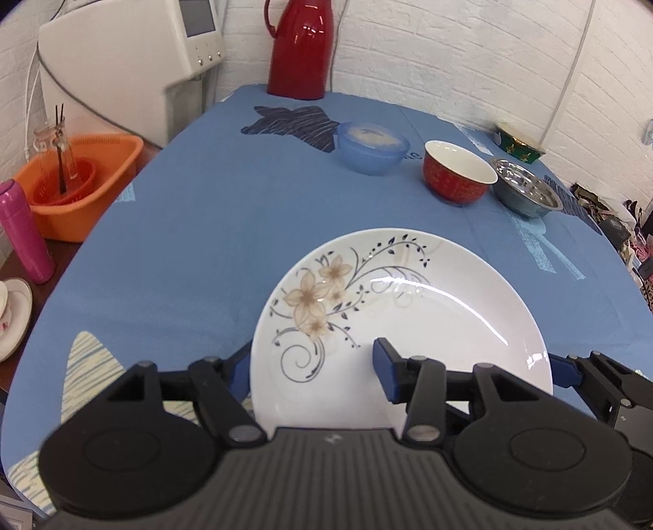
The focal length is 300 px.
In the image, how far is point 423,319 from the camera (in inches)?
7.21

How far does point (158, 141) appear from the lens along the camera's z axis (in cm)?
54.8

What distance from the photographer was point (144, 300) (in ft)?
0.670

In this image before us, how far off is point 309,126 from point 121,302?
0.412m

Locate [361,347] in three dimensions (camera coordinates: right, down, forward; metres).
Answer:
(0.013, 0.043, 0.167)

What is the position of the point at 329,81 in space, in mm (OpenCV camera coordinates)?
(-21, -492, 680)

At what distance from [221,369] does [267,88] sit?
2.293ft

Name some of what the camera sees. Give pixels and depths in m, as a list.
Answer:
- floral plate (402, 322): 0.180 m

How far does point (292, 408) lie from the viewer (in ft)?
0.433

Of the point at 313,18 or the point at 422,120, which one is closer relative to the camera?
the point at 313,18

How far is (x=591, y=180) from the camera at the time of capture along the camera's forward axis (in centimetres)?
82.7

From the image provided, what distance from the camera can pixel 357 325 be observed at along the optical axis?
173mm

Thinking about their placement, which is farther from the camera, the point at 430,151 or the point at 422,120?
the point at 422,120

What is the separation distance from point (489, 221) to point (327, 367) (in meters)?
0.337

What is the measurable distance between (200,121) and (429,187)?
15.58 inches

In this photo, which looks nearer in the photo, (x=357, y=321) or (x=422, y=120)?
(x=357, y=321)

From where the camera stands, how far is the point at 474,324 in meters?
0.183

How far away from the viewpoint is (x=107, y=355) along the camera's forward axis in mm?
166
